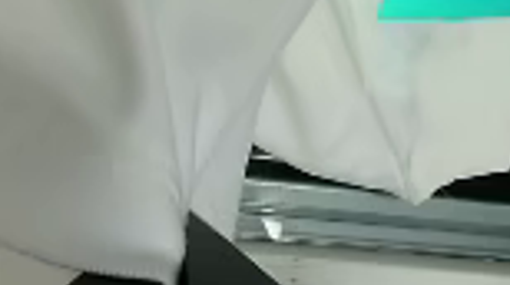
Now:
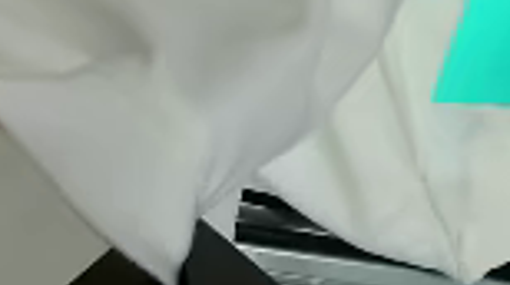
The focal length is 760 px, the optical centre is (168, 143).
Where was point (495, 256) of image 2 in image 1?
[442, 175]
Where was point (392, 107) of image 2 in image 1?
[337, 27]
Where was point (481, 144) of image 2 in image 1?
[429, 61]
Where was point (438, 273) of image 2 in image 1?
[386, 193]
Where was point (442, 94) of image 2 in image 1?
[388, 11]
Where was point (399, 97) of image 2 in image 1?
[344, 16]
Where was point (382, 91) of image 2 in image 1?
[327, 10]
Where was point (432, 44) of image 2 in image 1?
out of view
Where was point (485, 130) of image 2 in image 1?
[433, 47]
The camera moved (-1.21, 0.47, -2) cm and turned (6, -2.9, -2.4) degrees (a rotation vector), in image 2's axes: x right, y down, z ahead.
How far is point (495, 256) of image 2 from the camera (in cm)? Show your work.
In image 1: (442, 175)
Lens distortion: small
With the camera's turn undone = (442, 175) rotated by (-6, 2.9, 2.4) degrees = (486, 270)
Shift in y = 270 − 256 = 14 px
Pixels from centre = 270 − 143 = 127 px
Depth = (focal length × move down − pixels from centre × move ahead) ÷ shift = (760 × 0.47 − 127 × (-2)) ÷ 14 = (357.2 − (-254)) ÷ 14 = 611.2 ÷ 14 = 43.7 cm
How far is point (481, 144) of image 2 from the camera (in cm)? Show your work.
In image 1: (429, 61)
Lens distortion: small
With the camera's turn undone = (429, 61) rotated by (-6, 2.9, 2.4) degrees = (473, 152)
Shift in x = 473 − 481 = -8 px, too small to triangulate
Estimated depth ≈ 42.3 cm
